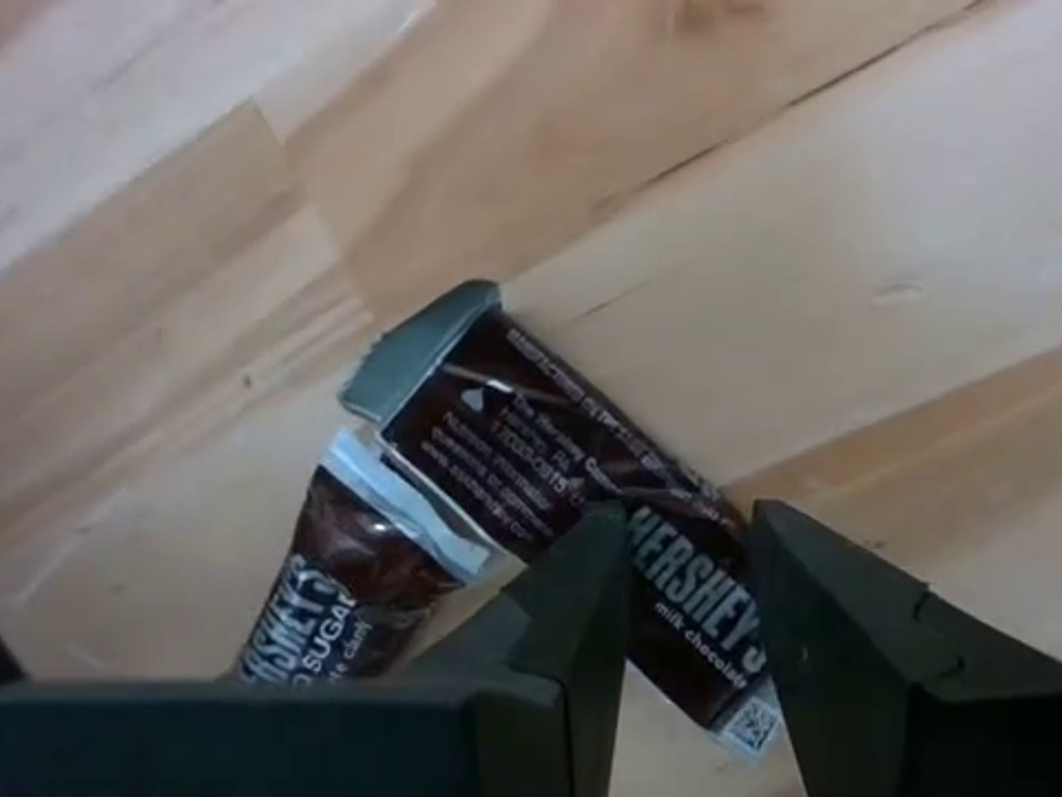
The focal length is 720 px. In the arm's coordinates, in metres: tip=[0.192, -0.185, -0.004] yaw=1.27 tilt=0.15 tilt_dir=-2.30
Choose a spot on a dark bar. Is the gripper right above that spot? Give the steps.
Dark bar: at (578, 488)
Spot straight below the gripper: (694, 530)
Gap right in the picture ≈ -0.017 m
Gap up in the picture ≈ 0.008 m
Picture right, in the arm's axes = (cos(yaw), sin(yaw)) = (cos(1.27), sin(1.27)) = (0.296, 0.955)
Picture up, in the arm's axes = (-sin(yaw), cos(yaw)) = (-0.955, 0.296)
Move = gap right × picture right + gap up × picture up = -0.017 × (0.296, 0.955) + 0.008 × (-0.955, 0.296) = (-0.013, -0.014) m
Target = tip + move = (0.192, -0.185) + (-0.013, -0.014) = (0.179, -0.199) m
Distance to move = √((-0.013)² + (-0.014)²) = 0.019 m
Lined up (within 0.02 m)? 0.019 < 0.02, so yes
